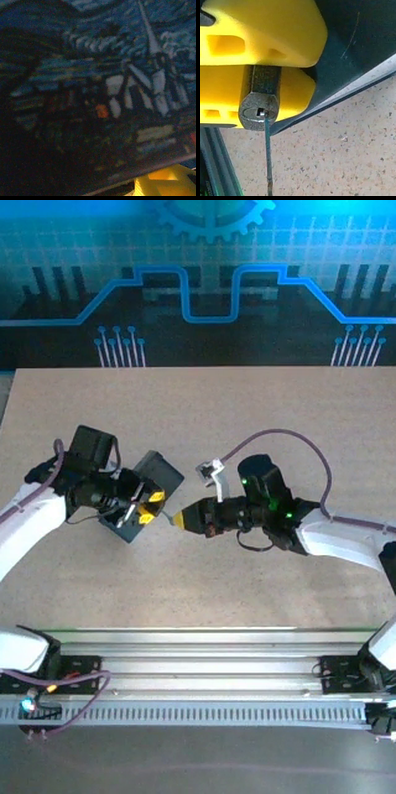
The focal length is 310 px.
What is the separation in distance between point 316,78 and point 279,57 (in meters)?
0.035

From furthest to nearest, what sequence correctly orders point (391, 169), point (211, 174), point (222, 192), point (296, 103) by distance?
point (211, 174), point (222, 192), point (391, 169), point (296, 103)

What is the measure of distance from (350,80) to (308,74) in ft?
0.067

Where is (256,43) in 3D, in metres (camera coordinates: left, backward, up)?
(0.012, -0.087, 0.015)

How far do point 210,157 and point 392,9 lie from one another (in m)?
0.402

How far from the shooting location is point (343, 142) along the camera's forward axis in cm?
27.7

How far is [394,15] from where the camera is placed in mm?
94

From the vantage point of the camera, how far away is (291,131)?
33.5 centimetres

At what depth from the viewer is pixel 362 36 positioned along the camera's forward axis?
0.104 meters

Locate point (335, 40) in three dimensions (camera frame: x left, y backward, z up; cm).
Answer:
(-1.3, -11.3, 2.0)

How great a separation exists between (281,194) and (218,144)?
0.567 feet

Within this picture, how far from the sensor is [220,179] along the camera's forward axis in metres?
0.415

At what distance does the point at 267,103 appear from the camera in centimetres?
10.2

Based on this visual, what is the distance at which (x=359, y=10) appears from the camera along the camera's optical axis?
0.337 ft

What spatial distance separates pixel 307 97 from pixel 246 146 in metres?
0.281

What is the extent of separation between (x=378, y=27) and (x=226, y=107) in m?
0.060

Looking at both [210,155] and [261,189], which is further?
[210,155]

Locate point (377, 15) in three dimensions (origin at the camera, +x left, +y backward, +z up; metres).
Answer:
(-0.024, -0.098, 0.025)

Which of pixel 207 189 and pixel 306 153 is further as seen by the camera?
pixel 207 189

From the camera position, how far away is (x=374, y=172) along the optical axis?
0.246 meters

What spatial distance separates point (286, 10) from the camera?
0.301ft

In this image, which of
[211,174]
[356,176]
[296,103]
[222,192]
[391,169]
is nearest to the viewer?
[296,103]

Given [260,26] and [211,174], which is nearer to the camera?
[260,26]
